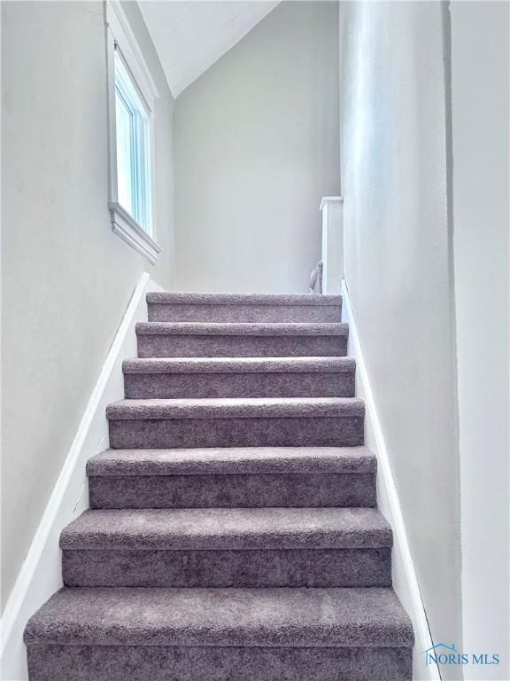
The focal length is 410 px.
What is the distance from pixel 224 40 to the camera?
3088 millimetres

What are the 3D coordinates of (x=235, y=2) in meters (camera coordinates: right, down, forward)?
(-0.14, -2.31, 2.81)

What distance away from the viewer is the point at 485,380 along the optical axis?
32.3 inches

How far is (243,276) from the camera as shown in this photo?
3.32 m

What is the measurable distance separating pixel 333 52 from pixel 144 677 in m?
4.00

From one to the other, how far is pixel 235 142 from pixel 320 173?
2.40 ft

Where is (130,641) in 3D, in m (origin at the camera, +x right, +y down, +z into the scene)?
(-0.31, 0.74, 1.01)

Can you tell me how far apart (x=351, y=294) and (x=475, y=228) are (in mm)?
1126

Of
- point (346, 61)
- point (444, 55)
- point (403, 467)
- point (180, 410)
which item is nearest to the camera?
point (444, 55)

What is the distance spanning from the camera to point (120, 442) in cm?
155

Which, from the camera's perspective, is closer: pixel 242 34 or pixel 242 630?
pixel 242 630

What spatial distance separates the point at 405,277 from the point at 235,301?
114cm

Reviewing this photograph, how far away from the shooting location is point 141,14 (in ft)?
7.32

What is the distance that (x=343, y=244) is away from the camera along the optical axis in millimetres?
2213

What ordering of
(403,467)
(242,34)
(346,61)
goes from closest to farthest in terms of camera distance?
(403,467)
(346,61)
(242,34)

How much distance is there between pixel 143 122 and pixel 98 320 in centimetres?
153

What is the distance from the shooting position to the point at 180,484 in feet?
4.47

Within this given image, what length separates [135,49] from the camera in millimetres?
2088

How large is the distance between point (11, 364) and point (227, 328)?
1.05 metres

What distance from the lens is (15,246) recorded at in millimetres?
1023

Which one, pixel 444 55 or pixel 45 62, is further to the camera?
pixel 45 62

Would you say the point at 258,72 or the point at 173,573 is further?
the point at 258,72

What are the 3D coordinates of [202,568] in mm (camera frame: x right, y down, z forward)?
(-152, 659, 1187)
